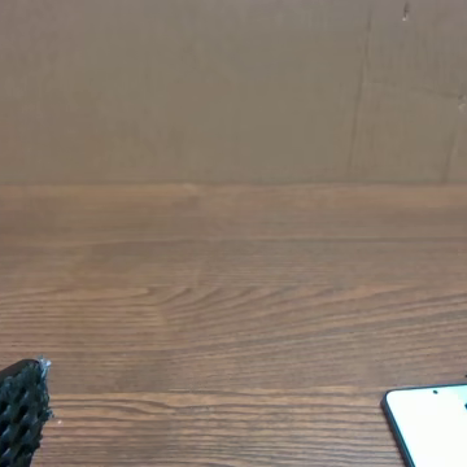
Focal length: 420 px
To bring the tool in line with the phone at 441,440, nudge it right.
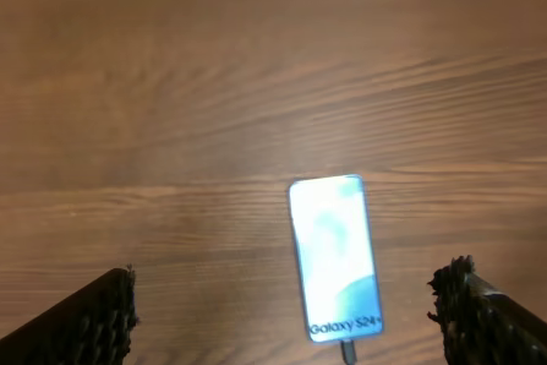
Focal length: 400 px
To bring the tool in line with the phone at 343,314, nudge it right.
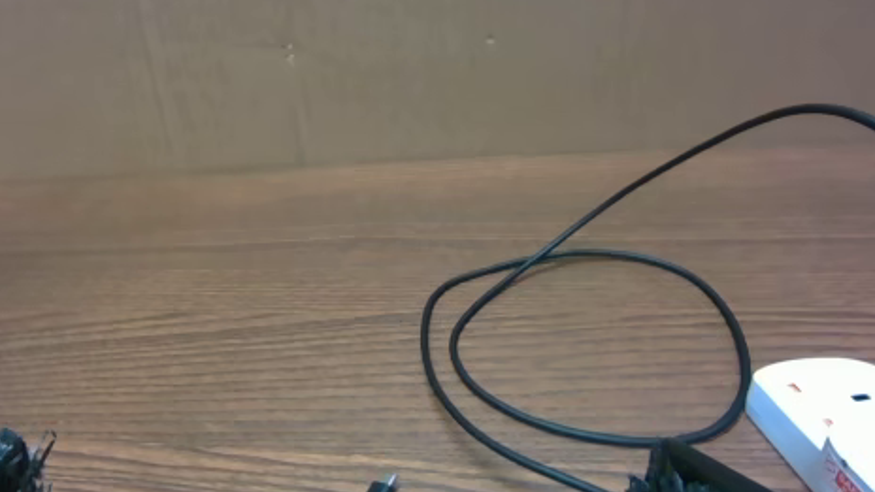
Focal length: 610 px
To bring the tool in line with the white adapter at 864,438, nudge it right.
